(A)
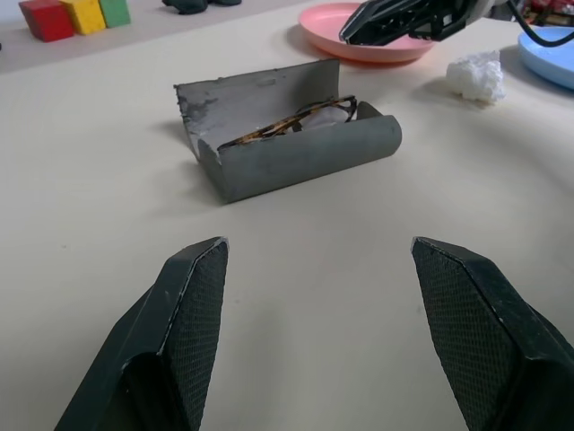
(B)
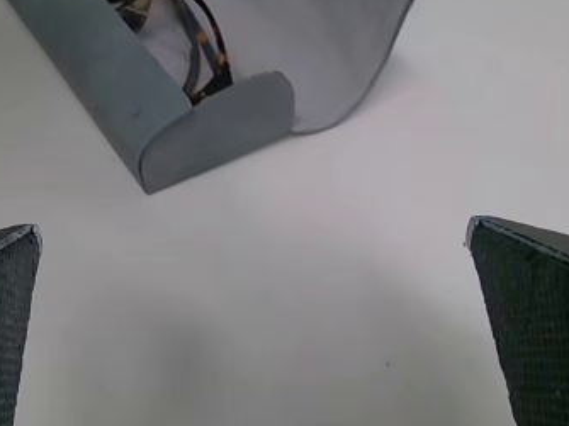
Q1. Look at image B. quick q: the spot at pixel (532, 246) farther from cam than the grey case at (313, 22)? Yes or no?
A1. No.

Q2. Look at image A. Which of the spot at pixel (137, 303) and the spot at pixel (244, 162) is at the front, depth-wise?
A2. The spot at pixel (137, 303).

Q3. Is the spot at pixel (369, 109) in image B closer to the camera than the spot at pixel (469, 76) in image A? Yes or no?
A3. Yes.

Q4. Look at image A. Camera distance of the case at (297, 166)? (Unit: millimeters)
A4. 260 millimetres.

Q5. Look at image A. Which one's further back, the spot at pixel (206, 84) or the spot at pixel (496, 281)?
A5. The spot at pixel (206, 84).

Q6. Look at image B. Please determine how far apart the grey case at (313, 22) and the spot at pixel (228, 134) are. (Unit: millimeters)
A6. 74 millimetres.

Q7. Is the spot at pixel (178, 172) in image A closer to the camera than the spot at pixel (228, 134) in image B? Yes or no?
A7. No.

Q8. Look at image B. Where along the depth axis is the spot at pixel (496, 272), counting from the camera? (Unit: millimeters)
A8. 99 millimetres.

